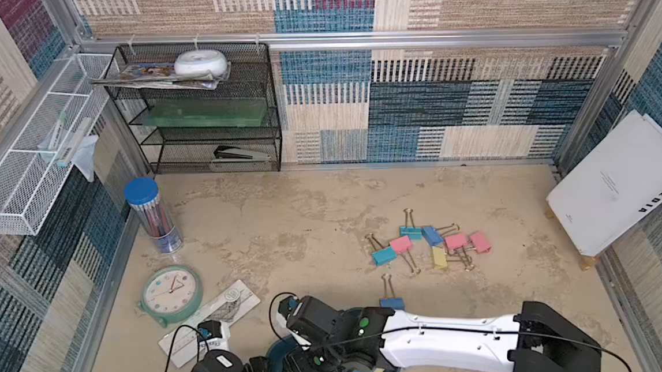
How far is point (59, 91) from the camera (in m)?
0.847
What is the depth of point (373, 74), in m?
1.052
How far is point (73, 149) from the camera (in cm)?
78.1
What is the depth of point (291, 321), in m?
0.664
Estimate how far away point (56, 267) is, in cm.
88.2
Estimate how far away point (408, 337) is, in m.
0.566
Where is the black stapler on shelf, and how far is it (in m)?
(222, 151), 1.123 m
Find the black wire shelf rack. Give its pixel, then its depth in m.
(199, 106), 1.085 m
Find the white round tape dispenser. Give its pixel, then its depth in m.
(195, 62), 0.914 m
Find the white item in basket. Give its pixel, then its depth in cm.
(83, 158), 79.1 cm
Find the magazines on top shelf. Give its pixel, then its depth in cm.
(189, 71), 88.5 cm
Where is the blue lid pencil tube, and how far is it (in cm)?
(142, 195), 91.4 cm
